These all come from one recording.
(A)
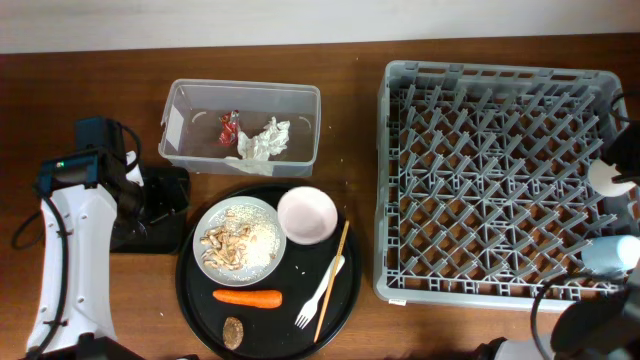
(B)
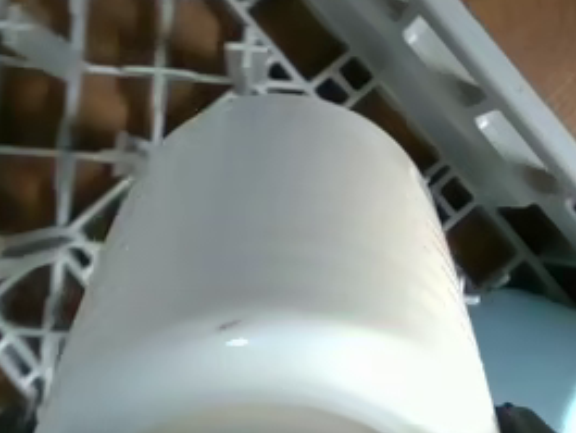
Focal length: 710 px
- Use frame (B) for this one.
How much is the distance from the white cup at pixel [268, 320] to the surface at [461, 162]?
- About 23.8 cm
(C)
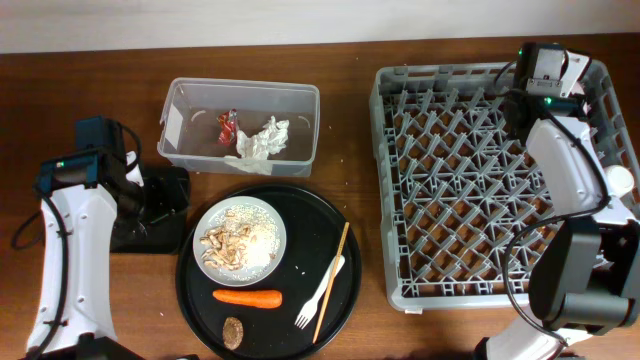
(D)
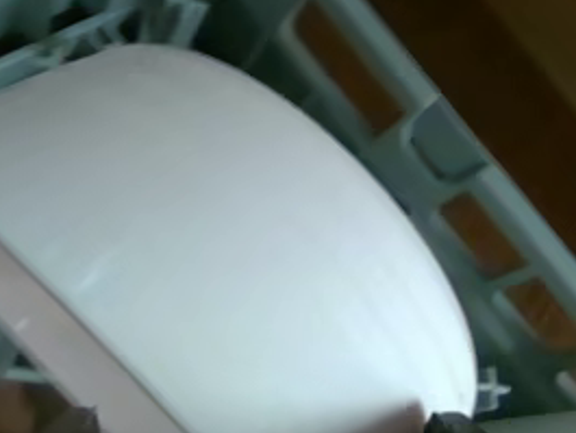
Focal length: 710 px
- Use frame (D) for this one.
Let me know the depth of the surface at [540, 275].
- About 26.7 cm
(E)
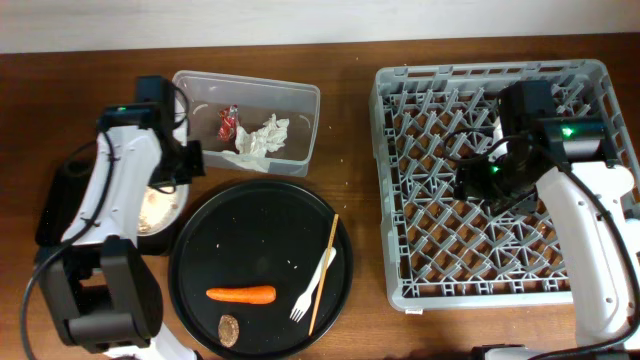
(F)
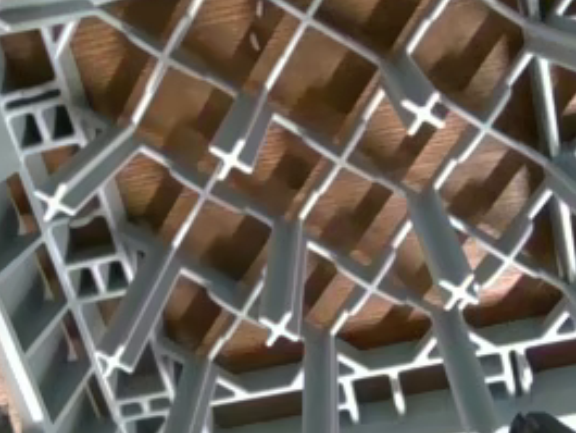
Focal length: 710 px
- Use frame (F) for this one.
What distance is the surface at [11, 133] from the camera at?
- About 26.8 cm
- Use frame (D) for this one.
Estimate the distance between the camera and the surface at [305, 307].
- About 9.2 cm
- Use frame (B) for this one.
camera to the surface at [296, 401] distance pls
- About 6.9 cm
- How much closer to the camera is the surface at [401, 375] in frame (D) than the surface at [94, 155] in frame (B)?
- 20.6 cm
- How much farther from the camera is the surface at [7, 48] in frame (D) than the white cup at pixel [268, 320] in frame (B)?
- 20.9 cm
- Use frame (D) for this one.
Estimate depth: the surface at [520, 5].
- About 43.5 cm
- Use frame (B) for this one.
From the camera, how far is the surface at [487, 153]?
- About 26.5 cm
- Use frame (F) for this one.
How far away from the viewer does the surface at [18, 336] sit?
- About 25.8 cm
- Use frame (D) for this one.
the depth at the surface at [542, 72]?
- About 44.9 cm
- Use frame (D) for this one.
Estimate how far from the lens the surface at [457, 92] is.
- About 41.0 cm
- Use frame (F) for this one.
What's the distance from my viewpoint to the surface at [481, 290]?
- About 29.1 cm
